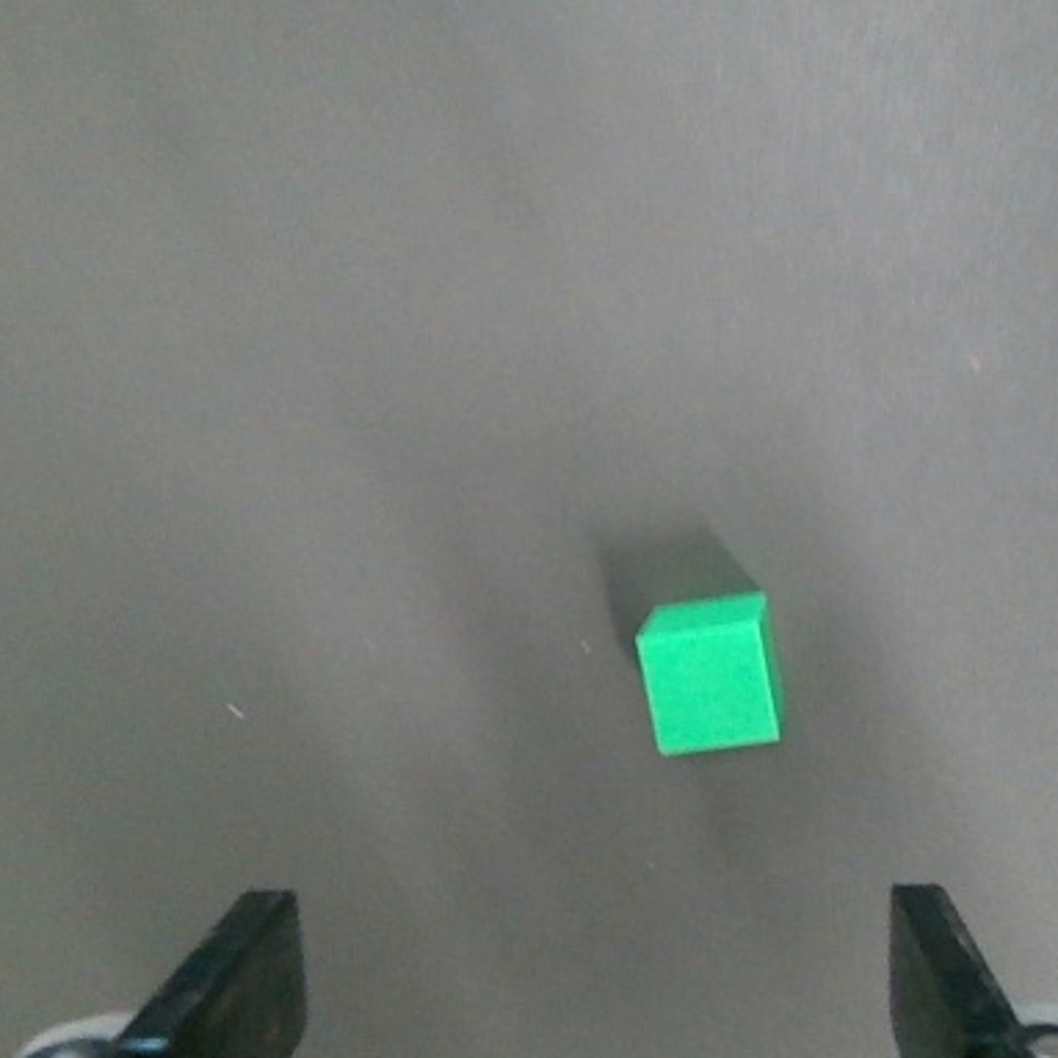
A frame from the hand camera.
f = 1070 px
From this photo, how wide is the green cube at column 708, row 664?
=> 3.7 cm
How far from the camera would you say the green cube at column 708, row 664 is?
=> 30.0 cm
